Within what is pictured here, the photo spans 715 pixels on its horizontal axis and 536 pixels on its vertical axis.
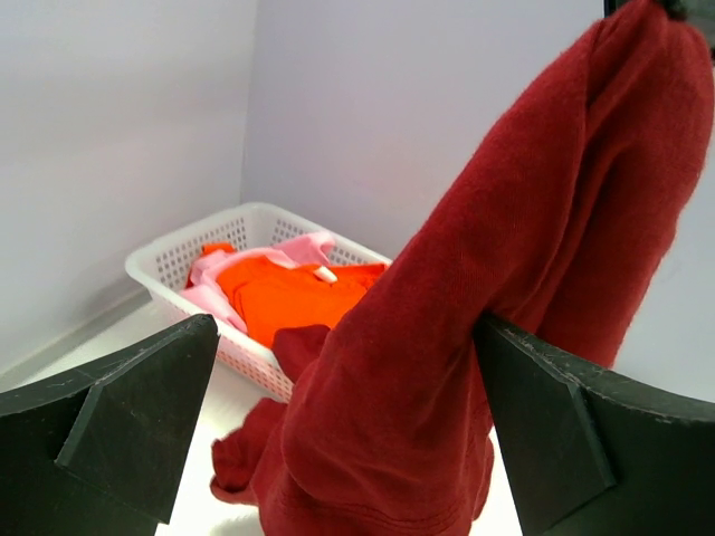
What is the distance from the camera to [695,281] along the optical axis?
1.826 ft

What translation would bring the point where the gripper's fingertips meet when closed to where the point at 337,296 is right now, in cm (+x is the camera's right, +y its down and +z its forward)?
(-2.4, 1.3, 42.2)

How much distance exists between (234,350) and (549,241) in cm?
42.1

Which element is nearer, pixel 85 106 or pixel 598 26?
pixel 598 26

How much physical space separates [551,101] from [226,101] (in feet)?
2.076

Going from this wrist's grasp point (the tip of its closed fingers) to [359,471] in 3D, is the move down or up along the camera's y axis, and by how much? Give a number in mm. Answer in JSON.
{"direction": "down", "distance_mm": 48}

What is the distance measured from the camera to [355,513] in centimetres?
15.8

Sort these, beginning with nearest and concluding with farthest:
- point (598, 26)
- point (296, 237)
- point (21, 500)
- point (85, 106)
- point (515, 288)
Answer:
point (21, 500) → point (598, 26) → point (515, 288) → point (85, 106) → point (296, 237)

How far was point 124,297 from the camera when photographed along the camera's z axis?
614 millimetres

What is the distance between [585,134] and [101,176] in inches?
21.25

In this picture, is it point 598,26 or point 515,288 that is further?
point 515,288

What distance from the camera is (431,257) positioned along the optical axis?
0.388 ft

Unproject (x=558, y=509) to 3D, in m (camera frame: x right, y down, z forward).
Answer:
(0.041, 0.049, 0.089)

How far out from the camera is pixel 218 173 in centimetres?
70.1

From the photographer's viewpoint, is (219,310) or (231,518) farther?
(219,310)

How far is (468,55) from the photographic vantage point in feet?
1.776

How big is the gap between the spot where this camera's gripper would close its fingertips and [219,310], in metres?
0.365

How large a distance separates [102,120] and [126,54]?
7.6 cm

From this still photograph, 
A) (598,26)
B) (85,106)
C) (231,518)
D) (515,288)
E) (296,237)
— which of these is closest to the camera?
(598,26)

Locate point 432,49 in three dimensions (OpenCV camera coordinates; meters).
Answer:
(0.092, -0.287, 0.555)

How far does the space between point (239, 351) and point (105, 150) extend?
27.6 cm

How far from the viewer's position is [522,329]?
123 millimetres

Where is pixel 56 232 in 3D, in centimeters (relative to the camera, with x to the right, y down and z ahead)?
(-33.7, -4.6, 47.9)

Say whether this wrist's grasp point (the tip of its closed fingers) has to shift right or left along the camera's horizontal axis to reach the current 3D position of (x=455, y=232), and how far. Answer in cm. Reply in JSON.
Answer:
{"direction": "right", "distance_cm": 3.1}

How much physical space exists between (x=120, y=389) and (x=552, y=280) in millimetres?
114

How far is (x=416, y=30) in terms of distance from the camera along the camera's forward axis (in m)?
0.552

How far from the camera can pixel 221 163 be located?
696 millimetres
